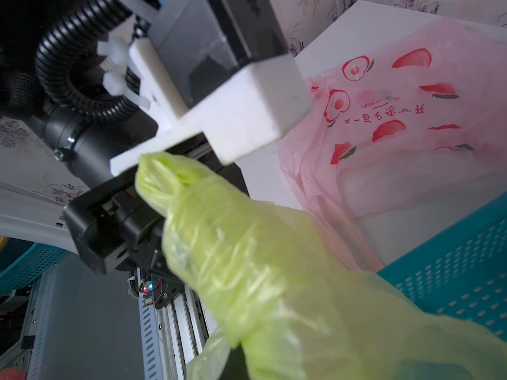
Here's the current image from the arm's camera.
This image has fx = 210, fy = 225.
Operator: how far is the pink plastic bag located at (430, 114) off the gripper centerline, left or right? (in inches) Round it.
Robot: 11 right
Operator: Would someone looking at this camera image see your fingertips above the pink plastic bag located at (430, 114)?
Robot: no
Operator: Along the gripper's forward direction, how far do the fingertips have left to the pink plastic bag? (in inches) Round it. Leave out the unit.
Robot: 12
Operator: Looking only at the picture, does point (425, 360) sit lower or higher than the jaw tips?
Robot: lower
